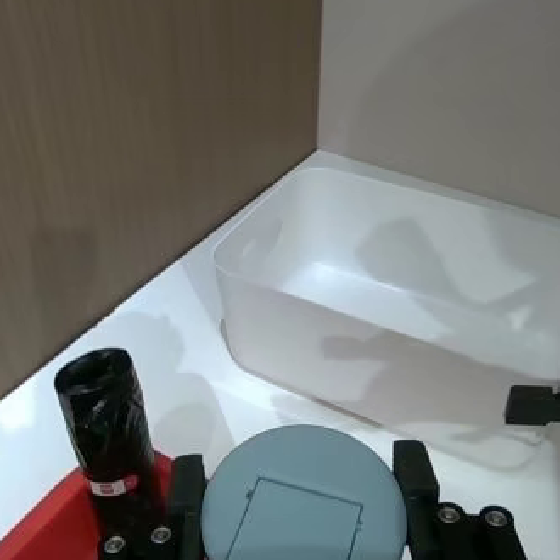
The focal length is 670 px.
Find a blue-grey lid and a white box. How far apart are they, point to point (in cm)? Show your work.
Blue-grey lid: pixel (301, 506), depth ≈ 17.3 cm
White box: pixel (392, 302), depth ≈ 69.9 cm
Difference across the image ≈ 11.9 cm
Depth difference = 69.9 - 17.3 = 52.6 cm
Straight-line distance = sqrt(difference across the image^2 + depth difference^2) = sqrt(11.9^2 + 52.6^2) = 53.9 cm
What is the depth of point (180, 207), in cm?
72.6
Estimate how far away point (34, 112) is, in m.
0.518
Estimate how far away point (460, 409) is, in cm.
49.7
